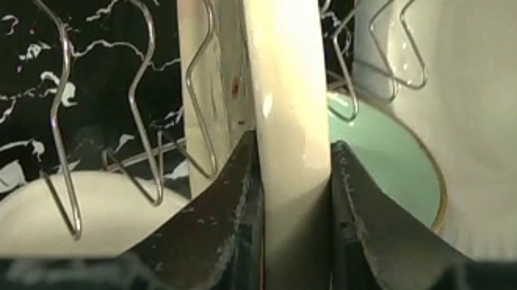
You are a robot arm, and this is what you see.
Prompt: Would turning the camera left reduce the error in centring the round white plate located at (509, 115)?
Response: no

Prompt: Someone directly behind the camera, looking where it looks, wants to face the pale green bowl located at (387, 148). Should they turn left or right?
Response: right

